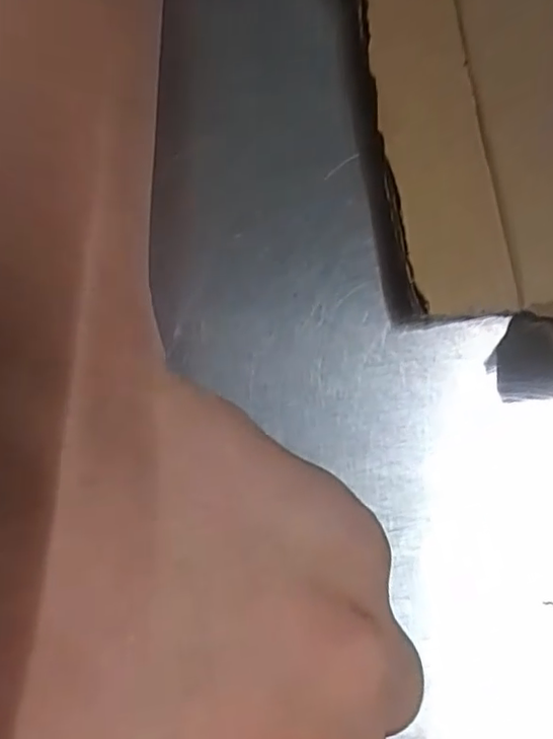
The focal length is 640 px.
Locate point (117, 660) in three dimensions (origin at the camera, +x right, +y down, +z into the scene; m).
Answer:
(-0.022, 0.040, 0.094)

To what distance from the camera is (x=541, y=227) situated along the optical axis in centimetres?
19.1

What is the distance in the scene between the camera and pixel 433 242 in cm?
30.2

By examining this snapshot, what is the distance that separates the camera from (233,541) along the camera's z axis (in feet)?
0.34

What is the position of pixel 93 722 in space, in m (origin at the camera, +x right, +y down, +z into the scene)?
(-0.025, 0.047, 0.092)

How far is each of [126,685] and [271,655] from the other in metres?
0.02

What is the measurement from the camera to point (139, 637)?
9.5 centimetres

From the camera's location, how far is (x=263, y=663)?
99mm

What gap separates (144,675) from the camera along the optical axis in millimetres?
94

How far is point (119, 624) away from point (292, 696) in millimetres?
28

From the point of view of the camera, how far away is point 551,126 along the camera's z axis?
19.3 centimetres

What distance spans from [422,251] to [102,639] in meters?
0.25

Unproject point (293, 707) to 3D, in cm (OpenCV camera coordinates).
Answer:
(0.3, 4.9, 9.8)

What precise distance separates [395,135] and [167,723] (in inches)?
9.00

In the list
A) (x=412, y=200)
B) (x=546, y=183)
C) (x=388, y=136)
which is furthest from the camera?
(x=412, y=200)

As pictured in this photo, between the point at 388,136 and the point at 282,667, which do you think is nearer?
the point at 282,667

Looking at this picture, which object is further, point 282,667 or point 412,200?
point 412,200

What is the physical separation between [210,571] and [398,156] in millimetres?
213

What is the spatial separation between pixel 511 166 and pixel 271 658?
6.27 inches

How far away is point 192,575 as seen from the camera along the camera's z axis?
10.0 centimetres

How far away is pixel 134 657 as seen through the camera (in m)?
0.09

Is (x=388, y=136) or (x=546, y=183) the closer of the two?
(x=546, y=183)

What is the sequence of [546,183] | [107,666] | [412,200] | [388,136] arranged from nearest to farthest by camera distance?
[107,666] < [546,183] < [388,136] < [412,200]
